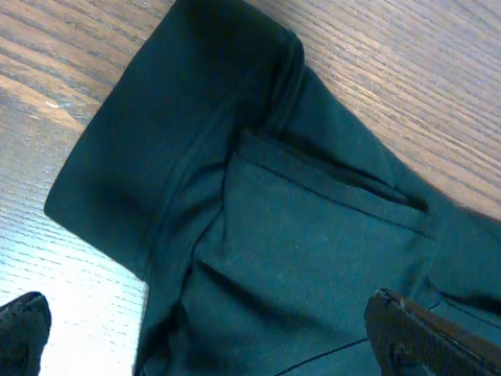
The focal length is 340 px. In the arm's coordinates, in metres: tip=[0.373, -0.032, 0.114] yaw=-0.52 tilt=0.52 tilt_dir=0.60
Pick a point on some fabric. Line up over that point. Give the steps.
Fabric: pixel (231, 184)
Spot straight below the gripper: (159, 242)
Gap right in the image ≈ 0.046 m
Gap up in the image ≈ 0.038 m
Image right, in the arm's axes = (cos(yaw), sin(yaw)) = (cos(-0.52), sin(-0.52)) = (0.868, -0.497)
Image up, in the arm's axes = (-sin(yaw), cos(yaw)) = (0.497, 0.868)
Move = gap right × image right + gap up × image up = 0.046 × (0.868, -0.497) + 0.038 × (0.497, 0.868) = (0.059, 0.010) m
Goal = tip + move = (0.373, -0.032) + (0.059, 0.010) = (0.432, -0.022) m
Length of the move = √(0.059² + 0.010²) = 0.060 m
Lined up before moving (within 0.02 m)? 0.060 ≥ 0.02, so no
